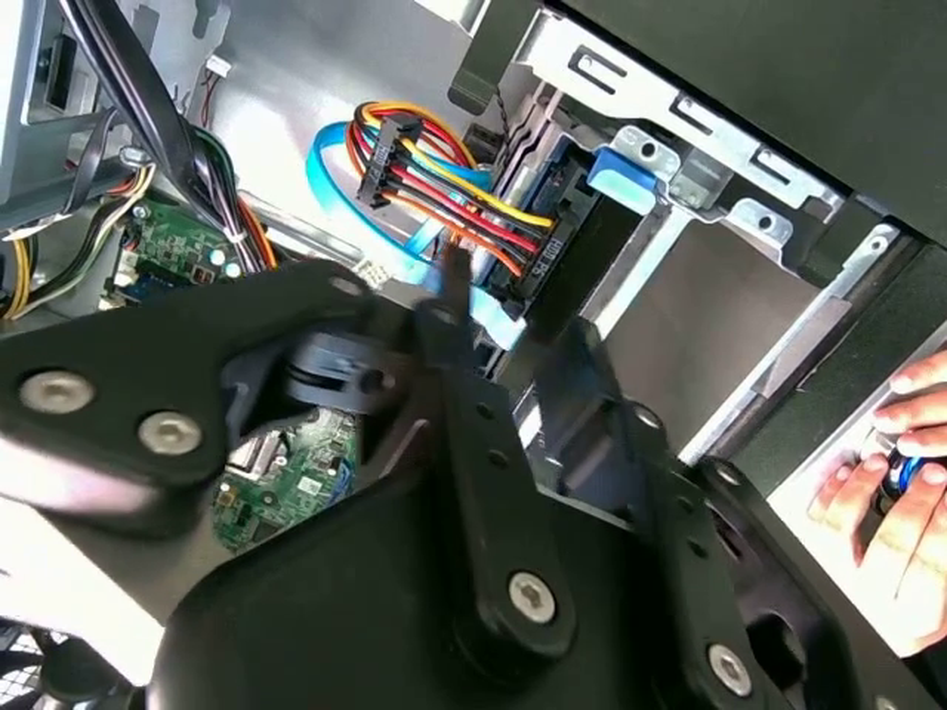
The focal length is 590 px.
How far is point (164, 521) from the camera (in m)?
0.06
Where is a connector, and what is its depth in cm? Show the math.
Pixel: (395, 126)
Endpoints: (373, 207), (406, 115)
Apparent span = sqrt((406 - 373)^2 + (207 - 115)^2) = 98 px
Real span ≈ 2.5 cm
Distance = focal length * real span / apparent span = 590 * 2.5 / 98 = 15.1 cm
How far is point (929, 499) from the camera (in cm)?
32.8
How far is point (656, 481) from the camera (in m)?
0.10
